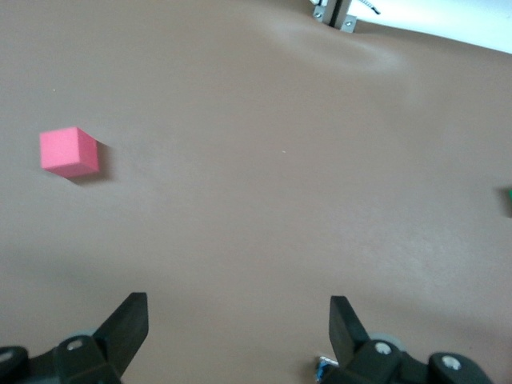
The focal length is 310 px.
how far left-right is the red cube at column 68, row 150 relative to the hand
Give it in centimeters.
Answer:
left: 28
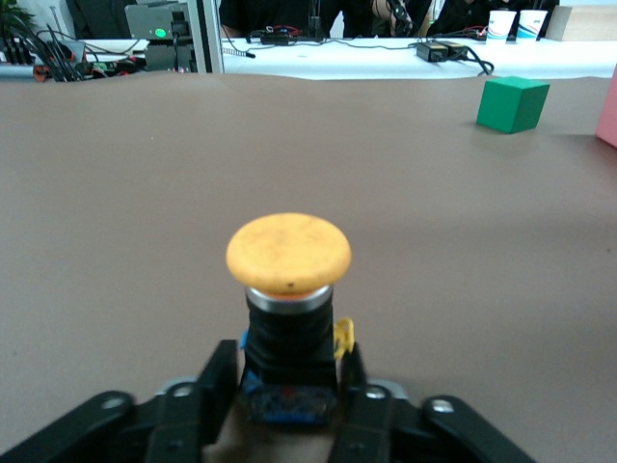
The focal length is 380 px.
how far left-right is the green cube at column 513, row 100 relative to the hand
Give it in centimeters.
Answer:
right: 23
